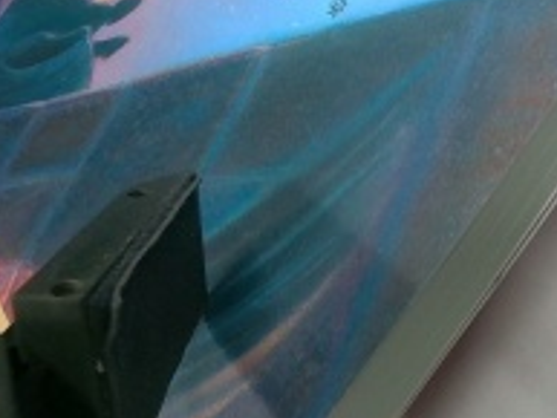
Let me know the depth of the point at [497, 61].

0.103 m.

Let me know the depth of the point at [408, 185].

0.106 m.

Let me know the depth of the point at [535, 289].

0.118 m.

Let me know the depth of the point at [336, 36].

0.129 m.

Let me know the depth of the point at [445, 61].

0.110 m.

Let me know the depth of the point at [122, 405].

0.072 m.

